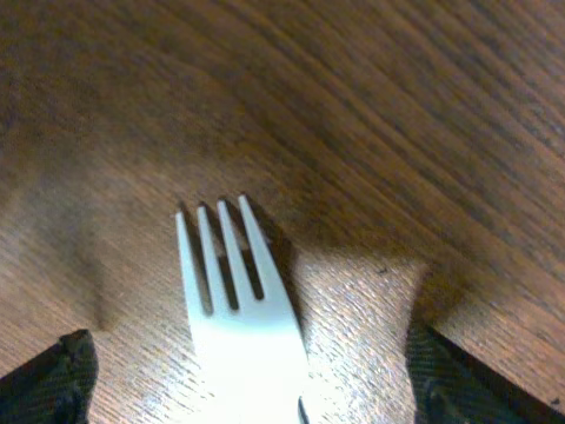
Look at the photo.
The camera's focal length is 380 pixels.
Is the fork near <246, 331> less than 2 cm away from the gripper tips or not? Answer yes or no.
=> Yes
